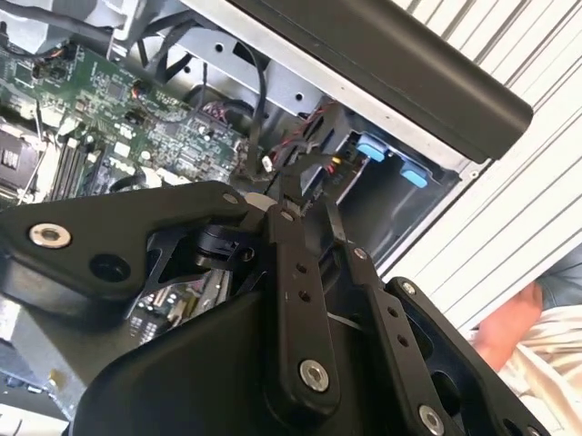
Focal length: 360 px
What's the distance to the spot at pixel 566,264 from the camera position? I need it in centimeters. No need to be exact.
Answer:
About 67 cm
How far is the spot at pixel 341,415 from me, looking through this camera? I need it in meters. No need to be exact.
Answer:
About 0.07 m
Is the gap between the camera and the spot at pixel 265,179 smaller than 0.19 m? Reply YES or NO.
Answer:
NO
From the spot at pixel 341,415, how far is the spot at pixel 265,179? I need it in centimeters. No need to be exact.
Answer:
About 26 cm
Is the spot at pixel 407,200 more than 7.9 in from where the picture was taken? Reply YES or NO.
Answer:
YES
